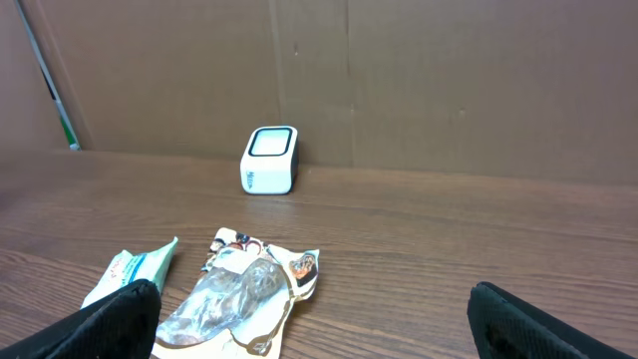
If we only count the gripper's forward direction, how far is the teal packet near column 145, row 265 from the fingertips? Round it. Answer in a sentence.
Depth-wise, along the approach, the teal packet near column 145, row 265 lies in front of the fingers by 22 centimeters.
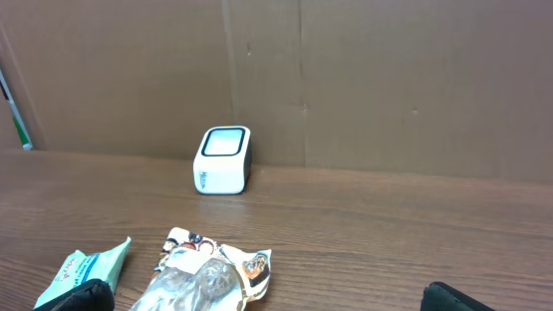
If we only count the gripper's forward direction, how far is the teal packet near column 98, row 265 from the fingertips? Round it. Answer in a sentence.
Depth-wise, along the approach, the teal packet near column 98, row 265 lies in front of the fingers by 22 centimeters.
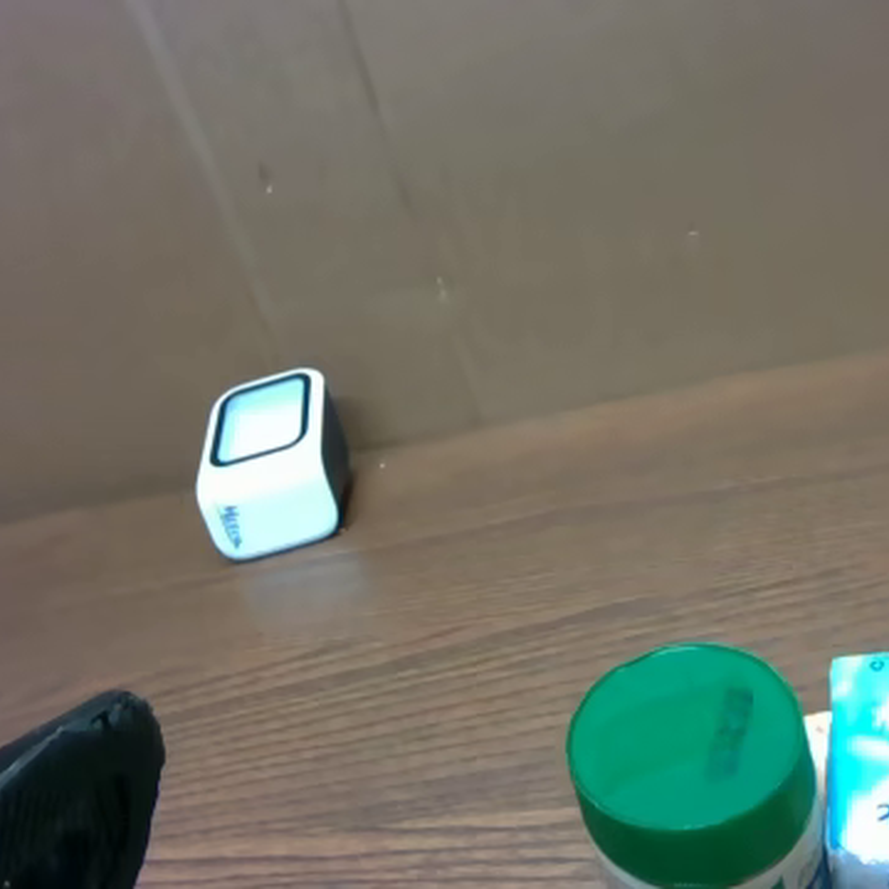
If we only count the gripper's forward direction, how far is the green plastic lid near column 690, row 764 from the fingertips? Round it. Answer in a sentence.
Depth-wise, along the approach, the green plastic lid near column 690, row 764 lies in front of the fingers by 8 centimeters.
